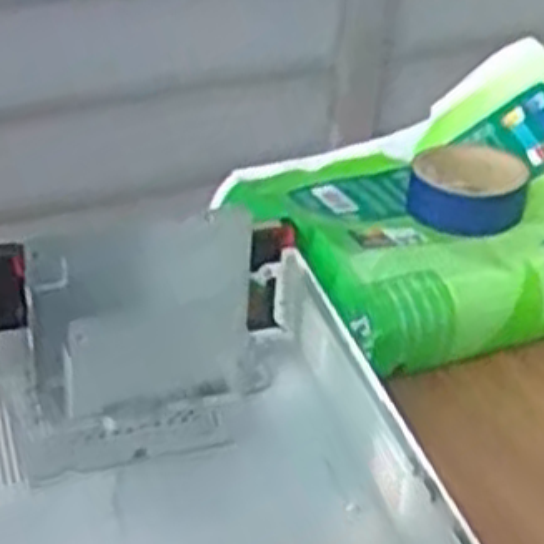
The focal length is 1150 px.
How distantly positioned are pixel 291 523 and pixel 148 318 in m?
0.179

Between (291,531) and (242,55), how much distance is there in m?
0.943

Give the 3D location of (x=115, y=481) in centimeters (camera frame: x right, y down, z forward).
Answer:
(-9.1, 12.2, 66.2)

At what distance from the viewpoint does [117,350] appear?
63.0 cm

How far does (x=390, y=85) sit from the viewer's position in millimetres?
1654

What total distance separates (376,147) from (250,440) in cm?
32.3

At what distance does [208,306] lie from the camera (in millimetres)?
650

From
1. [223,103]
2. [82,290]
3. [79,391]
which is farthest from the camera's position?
[223,103]

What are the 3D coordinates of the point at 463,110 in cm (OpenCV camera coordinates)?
(15.4, -12.9, 93.7)

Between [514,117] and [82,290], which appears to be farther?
[514,117]

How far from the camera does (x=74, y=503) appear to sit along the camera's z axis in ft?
2.144

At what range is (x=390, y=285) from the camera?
735mm

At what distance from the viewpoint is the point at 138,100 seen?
1438 millimetres

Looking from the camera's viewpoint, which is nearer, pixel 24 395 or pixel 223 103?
pixel 24 395

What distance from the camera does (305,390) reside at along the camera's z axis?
2.431 feet

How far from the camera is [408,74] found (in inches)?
65.29

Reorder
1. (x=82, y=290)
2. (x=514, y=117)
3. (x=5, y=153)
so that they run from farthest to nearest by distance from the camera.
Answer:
1. (x=5, y=153)
2. (x=514, y=117)
3. (x=82, y=290)

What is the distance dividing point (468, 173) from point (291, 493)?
283 mm

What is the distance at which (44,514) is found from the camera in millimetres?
649

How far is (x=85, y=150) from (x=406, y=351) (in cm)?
75.1

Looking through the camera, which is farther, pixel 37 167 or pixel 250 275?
pixel 37 167

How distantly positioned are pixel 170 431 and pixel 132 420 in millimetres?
29

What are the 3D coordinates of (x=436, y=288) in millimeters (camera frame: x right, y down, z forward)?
(109, 11, 761)
